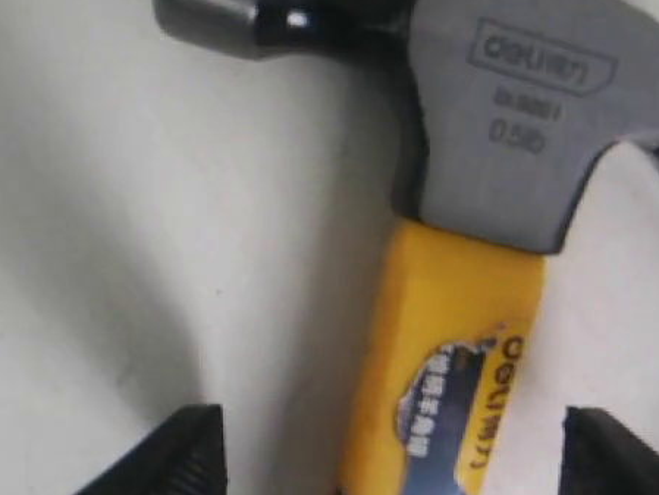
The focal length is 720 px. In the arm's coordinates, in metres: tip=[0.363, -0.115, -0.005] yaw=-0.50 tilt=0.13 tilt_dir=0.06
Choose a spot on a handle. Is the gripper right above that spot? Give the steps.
Handle: pixel (458, 298)
Where the gripper would land: (402, 457)
Offset right in the picture ≈ 0.008 m
Offset up in the picture ≈ 0.029 m
Picture right, in the arm's axes = (cos(yaw), sin(yaw)) = (cos(-0.50), sin(-0.50)) = (0.878, -0.479)
Picture up, in the arm's axes = (-sin(yaw), cos(yaw)) = (0.479, 0.878)
Move = offset right · picture right + offset up · picture up = 0.008 · (0.878, -0.479) + 0.029 · (0.479, 0.878) = (0.021, 0.022) m
Goal = tip + move = (0.363, -0.115) + (0.021, 0.022) = (0.384, -0.093) m
Length of the move = √(0.021² + 0.022²) = 0.030 m
Lined up (within 0.02 m)? 0.030 ≥ 0.02, so no
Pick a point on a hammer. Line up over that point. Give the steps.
Hammer: pixel (523, 71)
Where the gripper would land: (402, 457)
Offset right in the picture ≈ 0.015 m
Offset up in the picture ≈ 0.062 m
Picture right, in the arm's axes = (cos(yaw), sin(yaw)) = (cos(-0.50), sin(-0.50)) = (0.878, -0.479)
Picture up, in the arm's axes = (-sin(yaw), cos(yaw)) = (0.479, 0.878)
Move = offset right · picture right + offset up · picture up = 0.015 · (0.878, -0.479) + 0.062 · (0.479, 0.878) = (0.043, 0.047) m
Goal = tip + move = (0.363, -0.115) + (0.043, 0.047) = (0.406, -0.068) m
Length of the move = √(0.043² + 0.047²) = 0.064 m
Lined up to begin with (within 0.02 m)? 0.064 ≥ 0.02, so no
